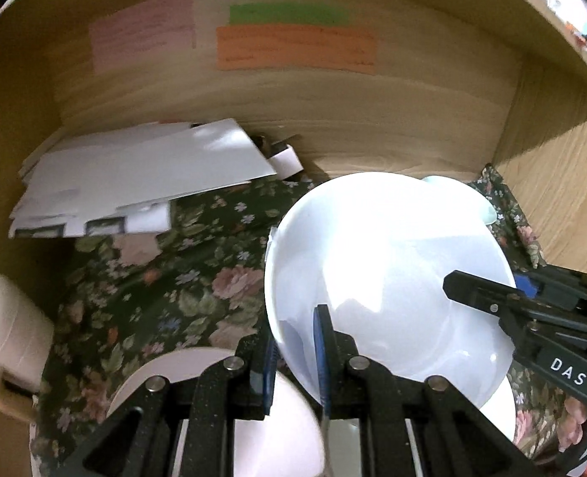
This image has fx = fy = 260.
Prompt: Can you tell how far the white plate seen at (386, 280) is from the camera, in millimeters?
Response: The depth is 155mm.

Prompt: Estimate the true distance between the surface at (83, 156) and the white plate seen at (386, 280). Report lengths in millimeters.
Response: Around 316mm, point to point.

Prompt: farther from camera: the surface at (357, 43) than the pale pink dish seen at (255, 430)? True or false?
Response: true

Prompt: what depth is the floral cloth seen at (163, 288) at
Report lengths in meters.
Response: About 0.268m from the camera.

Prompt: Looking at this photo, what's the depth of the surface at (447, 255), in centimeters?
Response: Around 15.4cm.

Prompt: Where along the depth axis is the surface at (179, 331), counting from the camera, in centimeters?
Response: Depth: 23.7cm.

